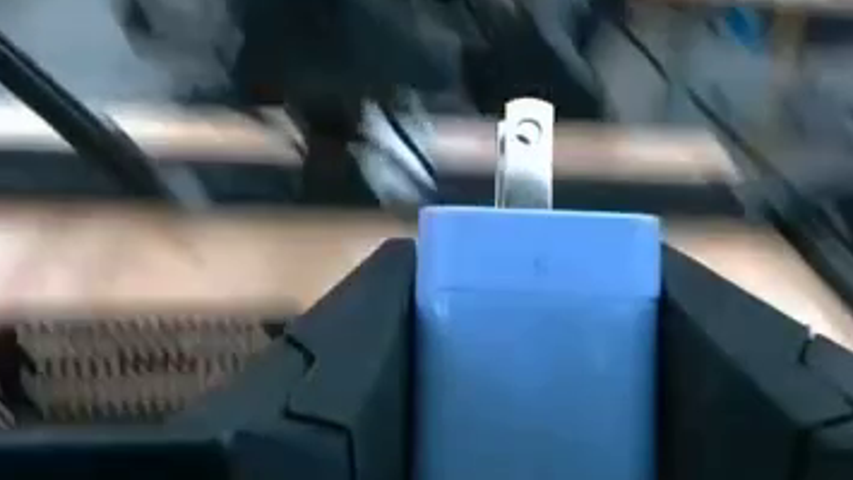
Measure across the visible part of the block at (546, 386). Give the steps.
True size ≈ 2.6 cm
Edge pixels: (417, 384), (655, 389)
Apparent size = √((655 − 417)² + (389 − 384)²) = 238 px
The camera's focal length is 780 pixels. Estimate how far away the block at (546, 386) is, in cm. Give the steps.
Distance from the camera = focal length × true size / apparent size = 780 × 2.6 / 238 = 8.5 cm
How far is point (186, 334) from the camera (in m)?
0.38
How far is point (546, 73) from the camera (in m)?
0.24
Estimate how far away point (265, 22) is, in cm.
23.7
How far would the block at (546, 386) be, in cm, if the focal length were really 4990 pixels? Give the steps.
Distance from the camera = focal length × true size / apparent size = 4990 × 2.6 / 238 = 54.5 cm
